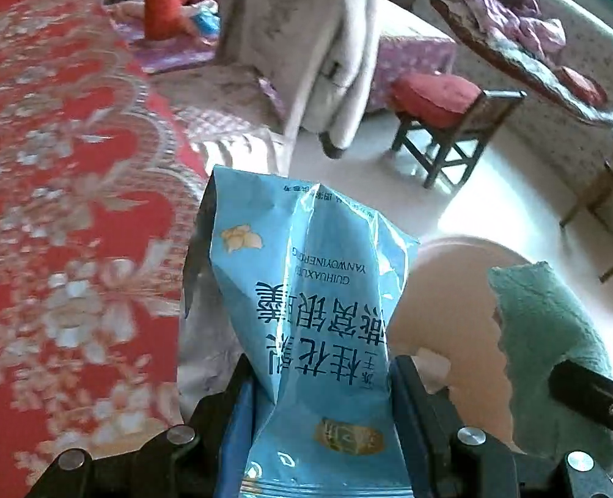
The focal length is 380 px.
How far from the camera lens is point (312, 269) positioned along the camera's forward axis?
4.43 inches

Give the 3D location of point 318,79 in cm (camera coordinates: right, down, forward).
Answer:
(2.2, -34.5, 71.4)

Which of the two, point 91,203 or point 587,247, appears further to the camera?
point 587,247

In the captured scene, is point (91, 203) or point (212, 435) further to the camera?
point (91, 203)

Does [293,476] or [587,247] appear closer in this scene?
[293,476]

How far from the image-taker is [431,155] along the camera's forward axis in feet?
5.015

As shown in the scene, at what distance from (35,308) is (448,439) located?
0.268 m

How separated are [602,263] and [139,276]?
6.566ft

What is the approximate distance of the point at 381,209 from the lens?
1376 millimetres

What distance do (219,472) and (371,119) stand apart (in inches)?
71.37

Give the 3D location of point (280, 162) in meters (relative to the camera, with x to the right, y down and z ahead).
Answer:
(-0.061, -0.201, 0.864)

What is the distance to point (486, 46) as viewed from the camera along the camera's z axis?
1843 millimetres

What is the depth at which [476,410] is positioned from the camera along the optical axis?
479mm

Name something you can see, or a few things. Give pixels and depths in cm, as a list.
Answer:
- red flowered cloth [25,151]: 30.2 cm
- blue snack bag [310,342]: 10.7 cm
- red cushion [446,104]: 123.3 cm
- pale coat [325,12]: 56.6 cm

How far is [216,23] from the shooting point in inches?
40.76

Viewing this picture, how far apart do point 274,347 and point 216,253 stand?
32 mm

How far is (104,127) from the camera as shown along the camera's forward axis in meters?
0.333

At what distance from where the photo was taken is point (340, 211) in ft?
0.395
